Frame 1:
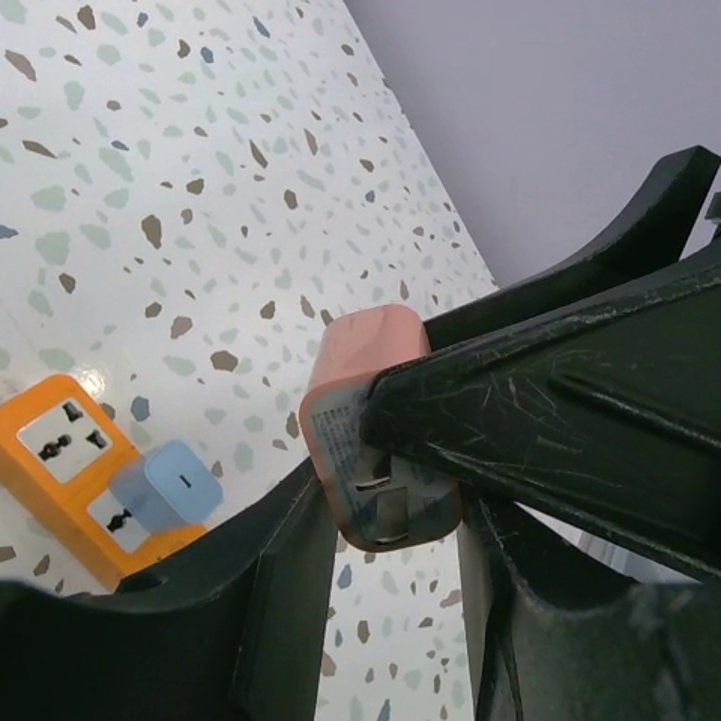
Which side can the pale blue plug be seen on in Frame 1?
left
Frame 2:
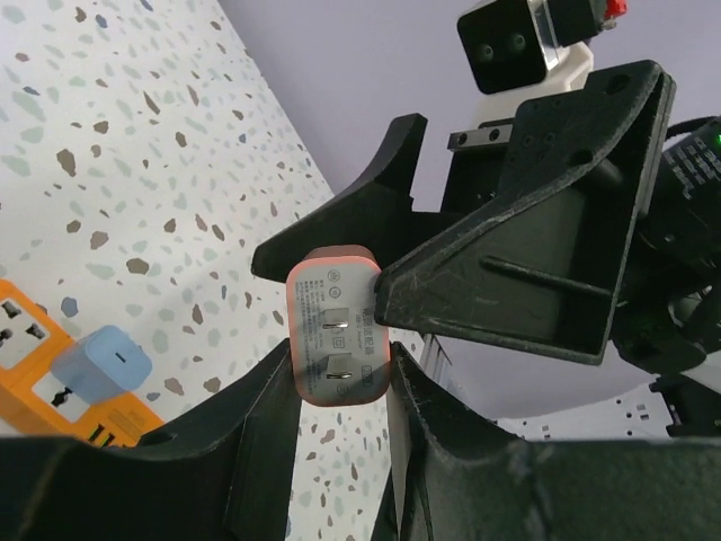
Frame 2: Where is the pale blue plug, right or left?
left
